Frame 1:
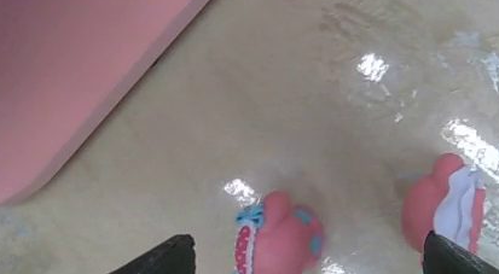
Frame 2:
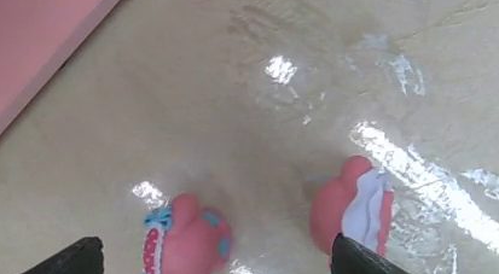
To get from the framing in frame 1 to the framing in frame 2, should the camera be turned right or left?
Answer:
right
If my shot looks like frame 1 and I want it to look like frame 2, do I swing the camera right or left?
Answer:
right
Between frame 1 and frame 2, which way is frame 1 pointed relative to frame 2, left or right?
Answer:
left
